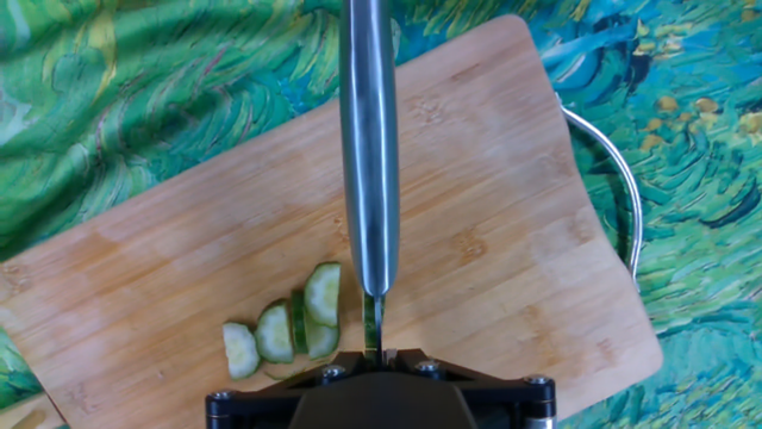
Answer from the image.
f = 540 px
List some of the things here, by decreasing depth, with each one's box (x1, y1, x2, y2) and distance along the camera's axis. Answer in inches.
- wooden cutting board: [0, 17, 662, 429], 12.5 in
- green cucumber slice: [223, 323, 261, 380], 12.3 in
- green cucumber slice: [305, 313, 339, 360], 12.1 in
- green cucumber slice: [255, 303, 294, 363], 12.1 in
- green cucumber slice: [291, 291, 308, 354], 12.1 in
- green cucumber slice: [305, 262, 341, 327], 11.9 in

